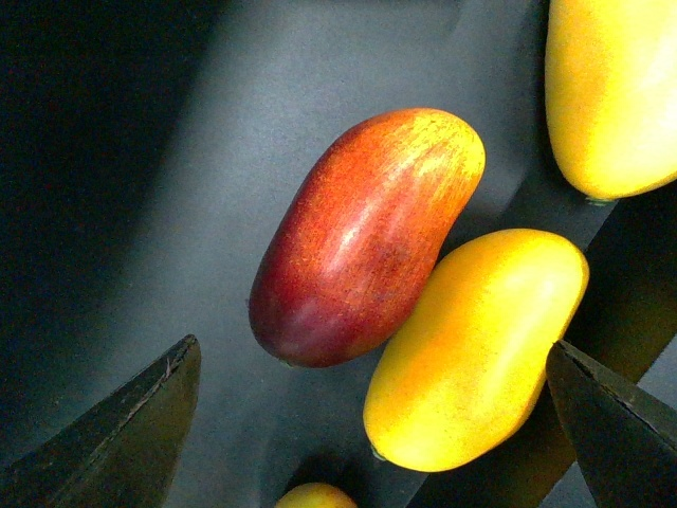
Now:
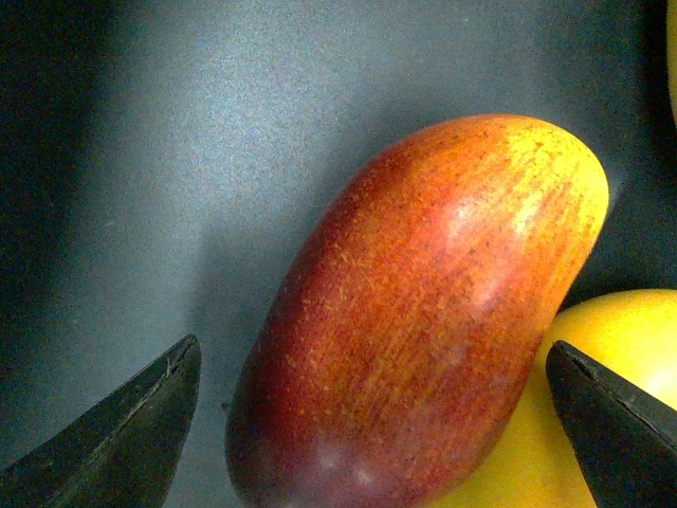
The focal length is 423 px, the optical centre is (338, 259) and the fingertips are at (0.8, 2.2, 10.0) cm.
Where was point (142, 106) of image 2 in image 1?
[221, 92]
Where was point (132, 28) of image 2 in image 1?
[224, 39]
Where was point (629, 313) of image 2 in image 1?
[501, 239]
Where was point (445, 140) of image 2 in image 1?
[383, 118]
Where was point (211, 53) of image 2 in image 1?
[266, 64]
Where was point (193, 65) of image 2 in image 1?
[255, 70]
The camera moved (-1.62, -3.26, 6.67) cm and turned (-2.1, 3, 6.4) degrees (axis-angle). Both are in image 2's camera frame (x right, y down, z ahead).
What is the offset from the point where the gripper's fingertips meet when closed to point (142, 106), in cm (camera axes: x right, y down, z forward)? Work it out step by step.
Same point in image 1: (221, 92)
Lens distortion: small
Corrected for the turn = (221, 92) rotated by (2.1, -3, -6.4) degrees = (175, 87)
Parallax in x = 175 - 142 = 33 px
Pixels from centre = 175 - 338 = -163 px
Depth = (focal length * move right - pixels from centre * move ahead) / parallax = (423 * (-1.62) - (-163) * 6.67) / 33 = (-685.26 - (-1087.21)) / 33 = 401.95 / 33 = 12.2 cm
Right of the camera = (x - centre x) * depth / focal length = (142 - 338) * 12.2 / 423 = -5.7 cm
Down from the camera = (y - centre y) * depth / focal length = (106 - 259) * 12.2 / 423 = -4.4 cm
Offset = (right, down, depth) - fingertips = (-5.7, -4.4, 12.2) - (0.8, 2.2, 10.0) = (-6.5, -6.6, 2.2) cm
Would closing now pinch that exact spot? no
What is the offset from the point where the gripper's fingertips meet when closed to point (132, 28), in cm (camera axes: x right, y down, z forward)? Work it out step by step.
Same point in image 1: (224, 39)
Lens distortion: small
Corrected for the turn = (224, 39) rotated by (2.1, -3, -6.4) degrees = (172, 31)
Parallax in x = 172 - 132 = 40 px
Pixels from centre = 172 - 338 = -166 px
Depth = (focal length * move right - pixels from centre * move ahead) / parallax = (423 * (-1.62) - (-166) * 6.67) / 40 = (-685.26 - (-1107.22)) / 40 = 421.96 / 40 = 10.5 cm
Right of the camera = (x - centre x) * depth / focal length = (132 - 338) * 10.5 / 423 = -5.1 cm
Down from the camera = (y - centre y) * depth / focal length = (28 - 259) * 10.5 / 423 = -5.7 cm
Offset = (right, down, depth) - fingertips = (-5.1, -5.7, 10.5) - (0.8, 2.2, 10.0) = (-5.9, -7.9, 0.5) cm
Would closing now pinch that exact spot? no
